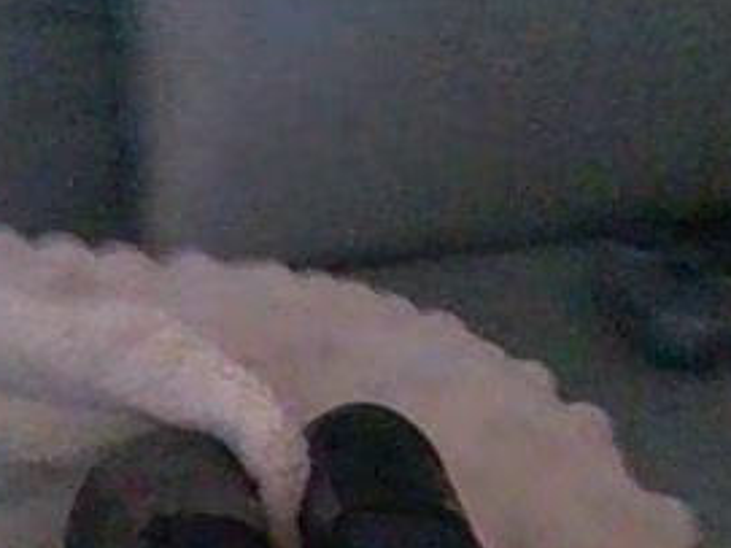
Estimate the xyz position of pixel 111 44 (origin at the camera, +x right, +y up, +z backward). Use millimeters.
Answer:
(-129, 116, -559)

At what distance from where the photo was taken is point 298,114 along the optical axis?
57.7 cm

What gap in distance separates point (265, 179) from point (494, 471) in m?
0.463

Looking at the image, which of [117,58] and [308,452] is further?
[117,58]

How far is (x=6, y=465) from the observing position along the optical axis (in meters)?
0.096

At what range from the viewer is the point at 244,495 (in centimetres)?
8.1

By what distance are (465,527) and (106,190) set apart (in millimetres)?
517

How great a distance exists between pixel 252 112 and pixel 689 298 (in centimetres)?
23.6

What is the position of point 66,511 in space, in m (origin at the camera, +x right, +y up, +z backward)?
(-0.027, -0.022, -0.097)

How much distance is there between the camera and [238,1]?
0.561 m

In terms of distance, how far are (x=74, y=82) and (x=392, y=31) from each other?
6.41 inches

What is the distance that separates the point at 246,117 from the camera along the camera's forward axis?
0.574 meters

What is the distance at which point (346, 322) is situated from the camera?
0.515 feet

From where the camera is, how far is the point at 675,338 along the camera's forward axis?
1.810ft

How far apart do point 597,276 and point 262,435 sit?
0.550 m

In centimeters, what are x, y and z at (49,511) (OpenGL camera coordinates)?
(-2.9, -2.2, -9.7)

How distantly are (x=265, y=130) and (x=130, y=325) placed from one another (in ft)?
1.580

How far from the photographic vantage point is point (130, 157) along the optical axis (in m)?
0.575

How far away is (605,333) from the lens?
584 mm
